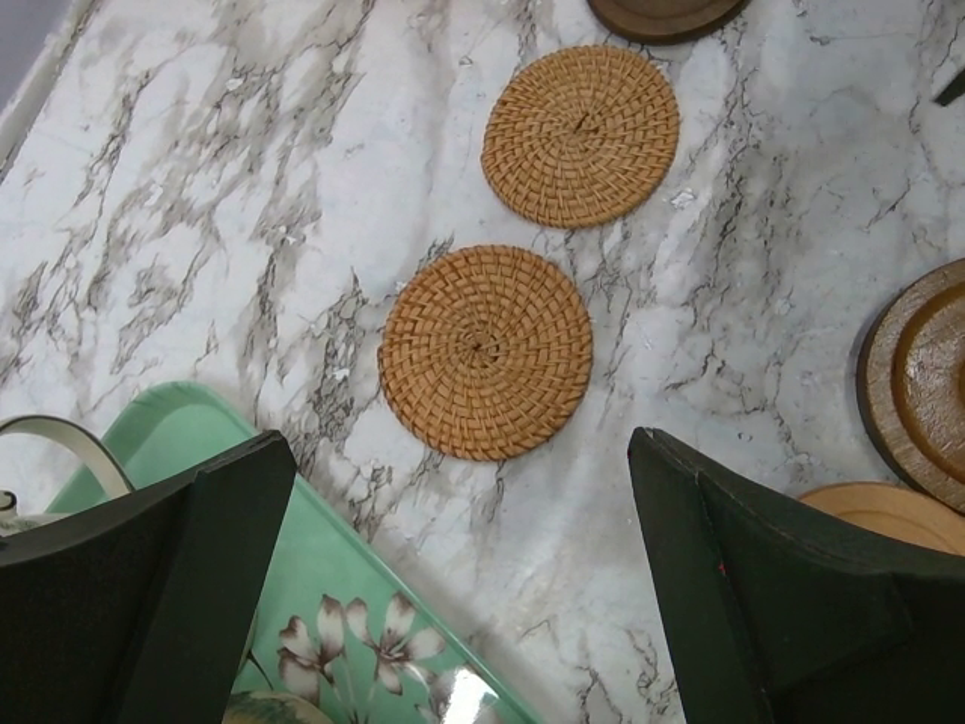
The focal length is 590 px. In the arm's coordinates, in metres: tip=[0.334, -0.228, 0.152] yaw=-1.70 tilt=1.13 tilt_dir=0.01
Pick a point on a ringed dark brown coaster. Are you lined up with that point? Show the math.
Ringed dark brown coaster: at (912, 350)
Where the gripper would land, going straight down: (550, 473)
Error right in the picture ≈ 0.152 m
Error up in the picture ≈ 0.045 m
Picture right, in the arm's axes = (cos(yaw), sin(yaw)) = (cos(-1.70), sin(-1.70)) = (-0.129, -0.992)
Picture up, in the arm's axes = (-sin(yaw), cos(yaw)) = (0.992, -0.129)
Move = error right × picture right + error up × picture up = 0.152 × (-0.129, -0.992) + 0.045 × (0.992, -0.129) = (0.025, -0.157) m
Target = tip + move = (0.334, -0.228) + (0.025, -0.157) = (0.359, -0.385) m
Length of the move = √(0.025² + (-0.157)²) = 0.159 m
Lined up (within 0.02 m)? 0.159 ≥ 0.02, so no
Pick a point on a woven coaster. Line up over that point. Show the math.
Woven coaster: at (487, 346)
Where the gripper would land, going straight down: (550, 473)
Error right in the picture ≈ -0.027 m
Error up in the picture ≈ 0.061 m
Picture right, in the arm's axes = (cos(yaw), sin(yaw)) = (cos(-1.70), sin(-1.70)) = (-0.129, -0.992)
Picture up, in the arm's axes = (-sin(yaw), cos(yaw)) = (0.992, -0.129)
Move = error right × picture right + error up × picture up = -0.027 × (-0.129, -0.992) + 0.061 × (0.992, -0.129) = (0.064, 0.019) m
Target = tip + move = (0.334, -0.228) + (0.064, 0.019) = (0.398, -0.209) m
Length of the move = √(0.064² + 0.019²) = 0.067 m
Already lined up (within 0.02 m)? 0.067 ≥ 0.02, so no
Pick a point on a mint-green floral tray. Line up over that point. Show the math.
Mint-green floral tray: at (347, 640)
Where the gripper would land, going straight down: (550, 473)
Error right in the picture ≈ -0.100 m
Error up in the picture ≈ -0.078 m
Picture right, in the arm's axes = (cos(yaw), sin(yaw)) = (cos(-1.70), sin(-1.70)) = (-0.129, -0.992)
Picture up, in the arm's axes = (-sin(yaw), cos(yaw)) = (0.992, -0.129)
Move = error right × picture right + error up × picture up = -0.100 × (-0.129, -0.992) + (-0.078) × (0.992, -0.129) = (-0.064, 0.109) m
Target = tip + move = (0.334, -0.228) + (-0.064, 0.109) = (0.270, -0.119) m
Length of the move = √((-0.064)² + 0.109²) = 0.126 m
Already lined up (within 0.02 m)? 0.126 ≥ 0.02, so no
